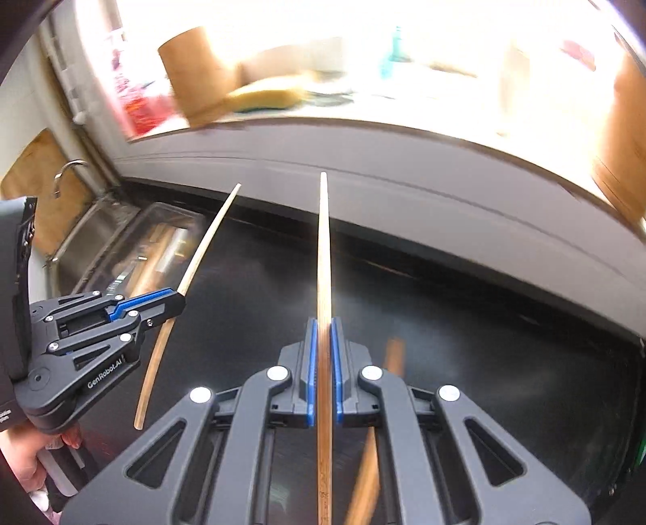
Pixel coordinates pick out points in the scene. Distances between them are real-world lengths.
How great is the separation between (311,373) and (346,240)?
0.223 metres

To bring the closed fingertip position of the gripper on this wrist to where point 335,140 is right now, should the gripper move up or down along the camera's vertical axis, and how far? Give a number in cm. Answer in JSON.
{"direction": "up", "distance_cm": 14.9}

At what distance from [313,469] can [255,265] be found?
26.1cm

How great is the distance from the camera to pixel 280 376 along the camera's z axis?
77mm

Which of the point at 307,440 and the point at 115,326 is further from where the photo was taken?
the point at 307,440

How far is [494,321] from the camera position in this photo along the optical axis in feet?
0.749

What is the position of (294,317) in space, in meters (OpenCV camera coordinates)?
(-0.034, 0.059, 0.277)

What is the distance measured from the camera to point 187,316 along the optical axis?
0.300 m

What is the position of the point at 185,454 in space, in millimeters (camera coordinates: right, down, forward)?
(-35, 47, 41)

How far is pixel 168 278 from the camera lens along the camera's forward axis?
1.118 ft

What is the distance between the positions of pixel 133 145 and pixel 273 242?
0.465 meters

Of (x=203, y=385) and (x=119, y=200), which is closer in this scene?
(x=203, y=385)

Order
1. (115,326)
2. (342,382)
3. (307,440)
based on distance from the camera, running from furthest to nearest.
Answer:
(307,440), (115,326), (342,382)

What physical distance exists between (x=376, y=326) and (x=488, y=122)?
9.02 inches

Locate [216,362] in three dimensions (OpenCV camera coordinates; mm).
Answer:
(-127, 114, 257)

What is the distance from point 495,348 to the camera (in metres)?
0.212

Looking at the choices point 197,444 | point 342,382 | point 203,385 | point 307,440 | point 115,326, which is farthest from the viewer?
point 203,385

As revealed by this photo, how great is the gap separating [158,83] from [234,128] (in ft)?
0.876

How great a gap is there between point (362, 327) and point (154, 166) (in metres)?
0.551

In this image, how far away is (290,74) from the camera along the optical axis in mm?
216

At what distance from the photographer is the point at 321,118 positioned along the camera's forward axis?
19.3cm

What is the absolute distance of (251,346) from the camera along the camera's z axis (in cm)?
26.3

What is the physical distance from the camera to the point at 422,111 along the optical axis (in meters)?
0.171

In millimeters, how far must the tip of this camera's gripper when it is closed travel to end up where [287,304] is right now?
165

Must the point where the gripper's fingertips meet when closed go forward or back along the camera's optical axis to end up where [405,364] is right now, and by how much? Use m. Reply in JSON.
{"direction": "forward", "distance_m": 0.097}

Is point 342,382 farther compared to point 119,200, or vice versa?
point 119,200

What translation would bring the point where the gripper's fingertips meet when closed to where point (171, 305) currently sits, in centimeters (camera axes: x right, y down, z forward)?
(-11.7, -0.6, 3.1)
